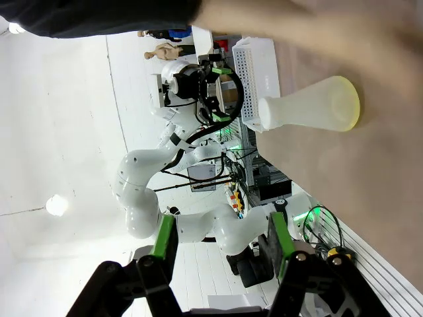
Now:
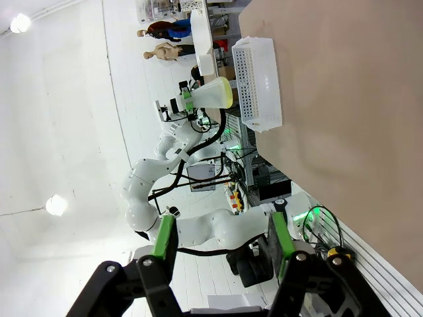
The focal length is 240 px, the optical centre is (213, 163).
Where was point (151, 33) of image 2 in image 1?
[152, 33]
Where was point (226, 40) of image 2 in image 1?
[226, 40]
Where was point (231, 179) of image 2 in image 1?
[232, 179]
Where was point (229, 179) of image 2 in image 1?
[230, 179]
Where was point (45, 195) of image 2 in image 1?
[46, 195]
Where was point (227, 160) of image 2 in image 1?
[228, 160]
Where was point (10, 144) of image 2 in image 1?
[10, 144]
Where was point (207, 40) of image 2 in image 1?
[208, 40]
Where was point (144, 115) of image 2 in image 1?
[144, 115]
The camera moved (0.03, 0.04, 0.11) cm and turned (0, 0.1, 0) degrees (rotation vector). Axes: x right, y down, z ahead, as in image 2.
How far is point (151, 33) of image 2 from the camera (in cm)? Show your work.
Same point in image 1: (152, 33)
Lens distortion: too large to triangulate
Depth ~ 315.7 cm
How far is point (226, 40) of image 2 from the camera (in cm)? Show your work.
Same point in image 1: (226, 40)
Lens distortion: too large to triangulate
Depth ~ 351.4 cm
